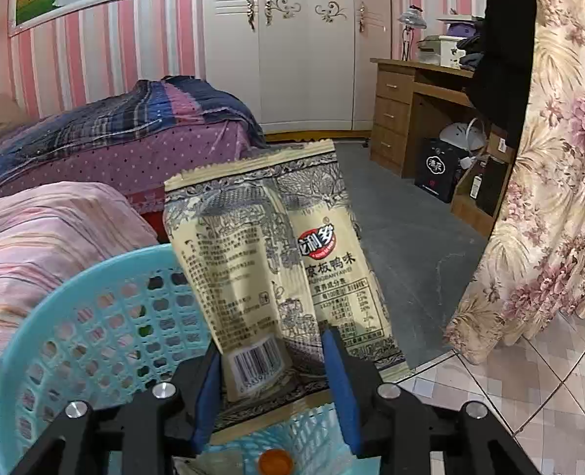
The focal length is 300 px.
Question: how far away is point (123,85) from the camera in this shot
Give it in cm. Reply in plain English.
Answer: From the lens, point (123,85) is about 217.3 centimetres away.

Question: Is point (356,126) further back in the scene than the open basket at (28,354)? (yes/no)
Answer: Yes

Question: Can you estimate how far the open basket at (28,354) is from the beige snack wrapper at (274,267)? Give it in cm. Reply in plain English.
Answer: The estimated distance from the open basket at (28,354) to the beige snack wrapper at (274,267) is 19.2 centimetres.

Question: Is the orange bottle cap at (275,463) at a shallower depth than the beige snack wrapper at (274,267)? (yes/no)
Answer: No

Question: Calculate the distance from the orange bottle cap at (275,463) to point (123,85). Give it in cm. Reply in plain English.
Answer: Measured in 3D, the distance from the orange bottle cap at (275,463) to point (123,85) is 293.3 centimetres.

